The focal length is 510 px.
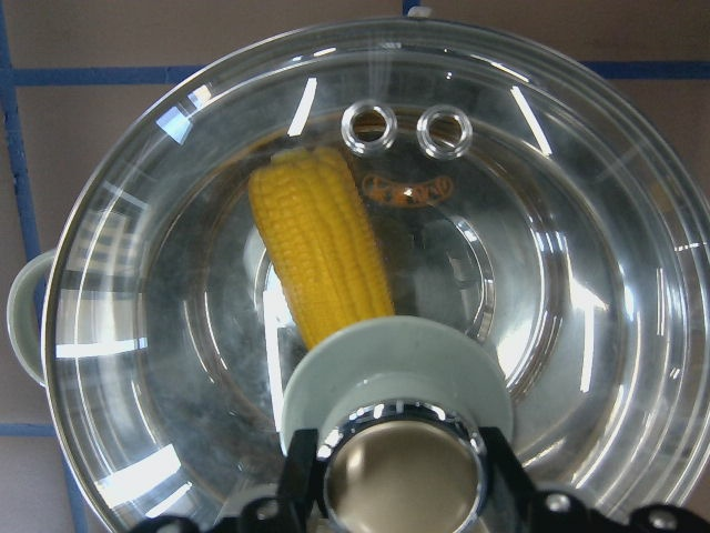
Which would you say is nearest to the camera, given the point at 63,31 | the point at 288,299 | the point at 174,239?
the point at 174,239

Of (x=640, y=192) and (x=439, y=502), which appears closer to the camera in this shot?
(x=439, y=502)

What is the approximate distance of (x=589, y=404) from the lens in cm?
23.1

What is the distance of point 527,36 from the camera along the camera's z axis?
29.2cm

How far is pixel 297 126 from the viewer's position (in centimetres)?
19.5

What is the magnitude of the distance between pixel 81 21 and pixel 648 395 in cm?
34.8

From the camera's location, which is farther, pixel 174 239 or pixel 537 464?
pixel 537 464

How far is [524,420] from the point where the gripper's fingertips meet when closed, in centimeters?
14.1

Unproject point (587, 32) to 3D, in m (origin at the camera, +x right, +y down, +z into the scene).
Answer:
(0.128, -0.131, 0.291)

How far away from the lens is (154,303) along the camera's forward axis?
22.3 centimetres

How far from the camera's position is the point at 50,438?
364mm

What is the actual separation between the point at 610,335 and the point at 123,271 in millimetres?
202

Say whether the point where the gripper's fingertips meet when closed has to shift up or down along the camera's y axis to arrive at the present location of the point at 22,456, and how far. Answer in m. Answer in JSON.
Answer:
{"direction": "down", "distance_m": 0.080}

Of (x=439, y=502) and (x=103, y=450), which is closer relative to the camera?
(x=439, y=502)

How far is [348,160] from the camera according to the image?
9.09 inches

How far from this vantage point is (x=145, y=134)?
16.5 cm

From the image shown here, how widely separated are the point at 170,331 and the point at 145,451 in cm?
5.3

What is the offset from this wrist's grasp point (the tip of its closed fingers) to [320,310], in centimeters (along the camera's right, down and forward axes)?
(-3.0, -3.8, 7.8)

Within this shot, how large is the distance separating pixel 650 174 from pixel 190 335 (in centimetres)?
21.3

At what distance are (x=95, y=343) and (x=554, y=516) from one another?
0.563ft

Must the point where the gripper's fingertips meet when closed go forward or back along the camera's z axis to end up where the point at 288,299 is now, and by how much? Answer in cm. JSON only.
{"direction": "forward", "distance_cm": 8.6}

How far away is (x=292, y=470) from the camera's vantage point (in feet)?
0.426

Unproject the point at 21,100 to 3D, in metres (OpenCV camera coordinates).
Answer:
(-0.203, -0.097, 0.304)

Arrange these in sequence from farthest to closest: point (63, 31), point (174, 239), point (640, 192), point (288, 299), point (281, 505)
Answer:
point (63, 31)
point (288, 299)
point (174, 239)
point (640, 192)
point (281, 505)

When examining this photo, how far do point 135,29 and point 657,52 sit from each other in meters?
0.300

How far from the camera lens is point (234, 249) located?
262mm

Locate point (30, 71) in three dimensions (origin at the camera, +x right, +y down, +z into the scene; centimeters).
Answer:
(-19.5, -11.3, 30.0)
